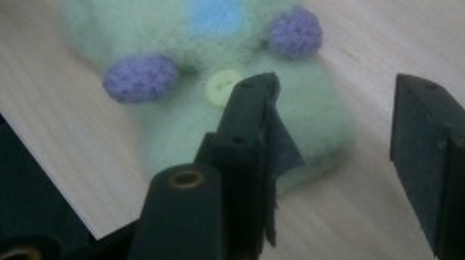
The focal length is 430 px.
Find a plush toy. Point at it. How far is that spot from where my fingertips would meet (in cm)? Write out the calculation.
Where the fingertips would meet: pixel (328, 103), depth ≈ 11.2 cm
Plush toy: pixel (186, 16), depth ≈ 13.0 cm
Ahead = object depth - fingertip depth = 13.0 - 11.2 = 1.8 cm
Right of the fingertips ≈ -4.2 cm
Down from the fingertips ≈ -2.5 cm
Straight-line distance = √(ahead² + right² + down²) = √(1.8² + (-4.2)² + (-2.5)²) = 5.2 cm
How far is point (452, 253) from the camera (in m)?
0.07
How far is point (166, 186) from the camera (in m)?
0.06
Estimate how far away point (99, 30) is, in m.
0.14
